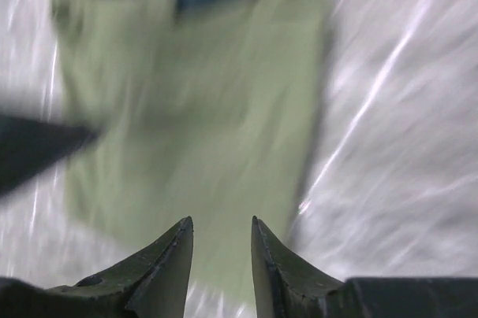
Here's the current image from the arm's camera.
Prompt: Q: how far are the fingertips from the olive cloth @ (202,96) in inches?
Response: 5.4 inches

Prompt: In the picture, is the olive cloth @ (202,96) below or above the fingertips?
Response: above

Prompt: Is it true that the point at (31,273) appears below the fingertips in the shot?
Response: yes

